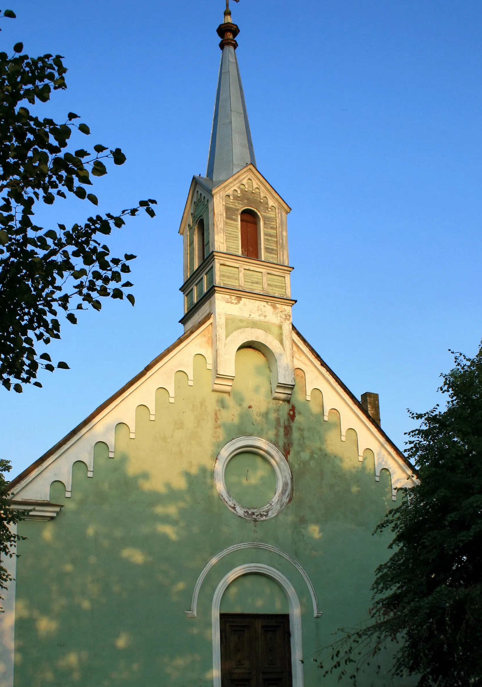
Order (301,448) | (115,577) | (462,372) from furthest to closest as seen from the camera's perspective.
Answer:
(301,448) → (115,577) → (462,372)

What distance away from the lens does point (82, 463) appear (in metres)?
17.6

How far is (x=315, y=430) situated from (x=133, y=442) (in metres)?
4.94

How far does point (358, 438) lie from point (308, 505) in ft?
7.77

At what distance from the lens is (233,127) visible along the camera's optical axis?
79.8 ft

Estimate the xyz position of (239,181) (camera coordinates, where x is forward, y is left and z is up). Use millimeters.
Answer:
(21976, 48, 4494)

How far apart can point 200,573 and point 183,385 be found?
14.6 feet

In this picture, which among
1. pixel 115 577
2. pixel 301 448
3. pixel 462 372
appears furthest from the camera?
pixel 301 448

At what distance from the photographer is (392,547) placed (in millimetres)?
18211

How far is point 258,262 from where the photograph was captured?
69.4ft

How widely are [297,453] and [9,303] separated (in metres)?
10.9

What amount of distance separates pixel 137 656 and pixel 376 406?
37.3 feet

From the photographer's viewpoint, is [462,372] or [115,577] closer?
[462,372]

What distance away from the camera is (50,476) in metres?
17.1

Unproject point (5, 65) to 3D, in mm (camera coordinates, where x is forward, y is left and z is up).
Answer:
(10312, 3058, 3612)

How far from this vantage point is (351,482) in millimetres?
20440

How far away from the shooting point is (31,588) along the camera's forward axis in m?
16.2

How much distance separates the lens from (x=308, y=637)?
61.1 ft

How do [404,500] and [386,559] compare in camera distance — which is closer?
[404,500]

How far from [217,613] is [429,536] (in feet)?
22.0

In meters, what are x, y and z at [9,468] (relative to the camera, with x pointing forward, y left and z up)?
(22.73, 6.67, -3.61)

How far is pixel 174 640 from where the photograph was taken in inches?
678

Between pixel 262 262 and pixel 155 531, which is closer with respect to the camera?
pixel 155 531
